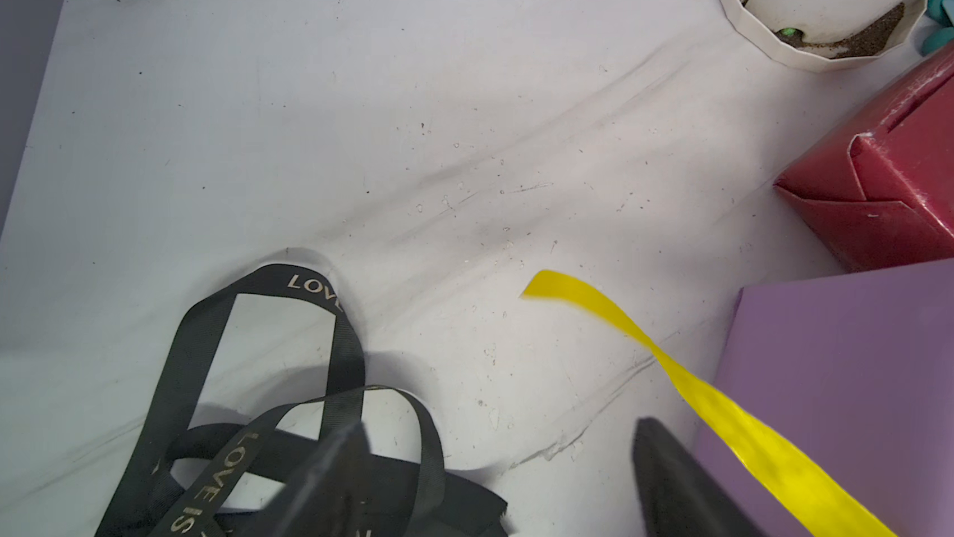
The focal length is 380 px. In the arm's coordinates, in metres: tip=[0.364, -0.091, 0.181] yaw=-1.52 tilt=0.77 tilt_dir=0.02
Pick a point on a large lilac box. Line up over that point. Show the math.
Large lilac box: pixel (894, 367)
Spot straight below the gripper: (501, 385)
Error right in the picture: about 0.147 m
Error up in the picture: about 0.014 m
Picture right, in the arm's axes = (cos(yaw), sin(yaw)) = (cos(-1.52), sin(-1.52)) = (0.051, -0.999)
Picture up, in the arm's axes = (-sin(yaw), cos(yaw)) = (0.999, 0.051)
Move = error right * picture right + error up * picture up = 0.147 * (0.051, -0.999) + 0.014 * (0.999, 0.051) = (0.021, -0.146) m
Goal = tip + move = (0.364, -0.091) + (0.021, -0.146) = (0.385, -0.237) m
Length of the move = sqrt(0.021^2 + (-0.146)^2) = 0.148 m
Lined up before moving (within 0.02 m)? 0.148 >= 0.02, so no
